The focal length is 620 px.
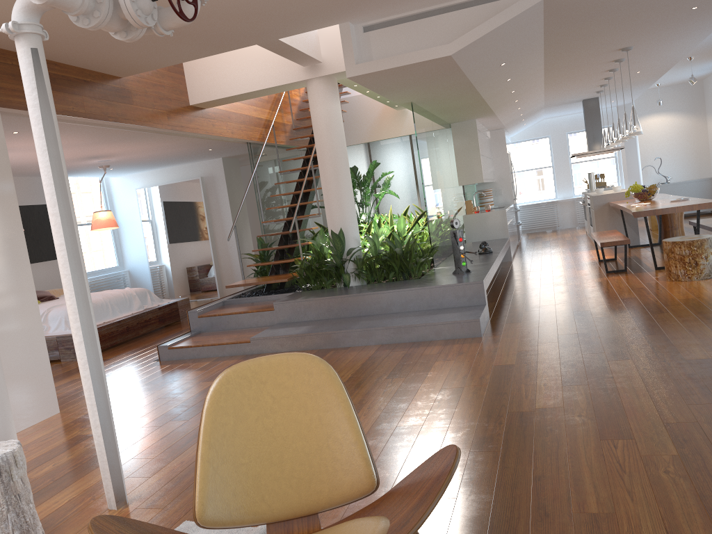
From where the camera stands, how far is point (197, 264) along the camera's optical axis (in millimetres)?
10647

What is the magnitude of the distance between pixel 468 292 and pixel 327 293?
1.46 meters

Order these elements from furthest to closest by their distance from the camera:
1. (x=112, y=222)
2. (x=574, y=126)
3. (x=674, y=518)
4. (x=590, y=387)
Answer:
1. (x=574, y=126)
2. (x=112, y=222)
3. (x=590, y=387)
4. (x=674, y=518)

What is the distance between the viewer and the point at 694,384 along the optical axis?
3.28m

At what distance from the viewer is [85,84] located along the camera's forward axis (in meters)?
5.28

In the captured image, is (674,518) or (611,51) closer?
(674,518)

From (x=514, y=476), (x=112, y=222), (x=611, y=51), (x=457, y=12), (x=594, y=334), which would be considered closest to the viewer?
(x=514, y=476)

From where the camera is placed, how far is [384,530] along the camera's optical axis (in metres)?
1.53

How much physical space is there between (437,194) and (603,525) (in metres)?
5.98

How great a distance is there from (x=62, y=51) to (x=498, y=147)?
28.8ft

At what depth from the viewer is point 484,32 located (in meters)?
4.79

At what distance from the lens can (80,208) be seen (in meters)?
10.5

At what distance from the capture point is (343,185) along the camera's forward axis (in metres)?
6.52

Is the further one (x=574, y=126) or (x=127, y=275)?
(x=574, y=126)

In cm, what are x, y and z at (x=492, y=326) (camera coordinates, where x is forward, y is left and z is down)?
(535, -118, 52)

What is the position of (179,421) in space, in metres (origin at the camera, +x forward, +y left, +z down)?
(3.98, 1.14, 0.99)

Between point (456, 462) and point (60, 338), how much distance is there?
619cm

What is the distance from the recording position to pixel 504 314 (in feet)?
18.9

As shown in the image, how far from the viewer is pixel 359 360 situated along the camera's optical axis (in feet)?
15.9

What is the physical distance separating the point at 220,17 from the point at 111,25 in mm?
1823

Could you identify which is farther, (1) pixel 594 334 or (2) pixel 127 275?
(2) pixel 127 275

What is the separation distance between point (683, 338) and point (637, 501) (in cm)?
230

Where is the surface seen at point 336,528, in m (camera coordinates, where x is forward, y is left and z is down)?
(1.71, 0.05, 0.73)
